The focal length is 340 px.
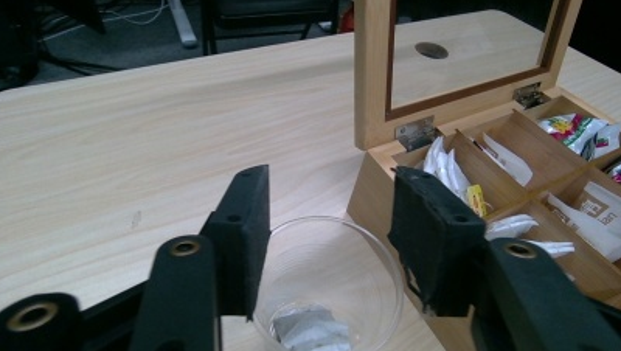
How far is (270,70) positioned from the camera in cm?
43.2

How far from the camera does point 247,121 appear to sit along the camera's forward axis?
36.0 cm

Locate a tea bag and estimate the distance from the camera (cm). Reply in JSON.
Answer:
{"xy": [309, 334], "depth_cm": 19.0}

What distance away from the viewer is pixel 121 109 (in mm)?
354

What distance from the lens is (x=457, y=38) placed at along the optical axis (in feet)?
0.833

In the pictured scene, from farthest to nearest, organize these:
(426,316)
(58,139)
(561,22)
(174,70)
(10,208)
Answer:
(174,70) → (58,139) → (561,22) → (10,208) → (426,316)

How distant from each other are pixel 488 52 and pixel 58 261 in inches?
14.51

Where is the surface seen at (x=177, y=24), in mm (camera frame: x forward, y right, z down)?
(1697, -676, -770)

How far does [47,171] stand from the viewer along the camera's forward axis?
291 millimetres

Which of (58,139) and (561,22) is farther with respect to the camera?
(58,139)

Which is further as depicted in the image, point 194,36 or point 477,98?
point 194,36

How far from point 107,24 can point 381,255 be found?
205.8cm

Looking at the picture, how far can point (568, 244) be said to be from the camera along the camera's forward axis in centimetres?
20.9

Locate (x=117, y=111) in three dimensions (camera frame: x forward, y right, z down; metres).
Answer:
(0.353, -0.205, -0.068)

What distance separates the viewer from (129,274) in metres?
0.238

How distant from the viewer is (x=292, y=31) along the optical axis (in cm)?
151.1

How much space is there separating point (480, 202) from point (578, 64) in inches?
17.69

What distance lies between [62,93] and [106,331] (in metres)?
0.400
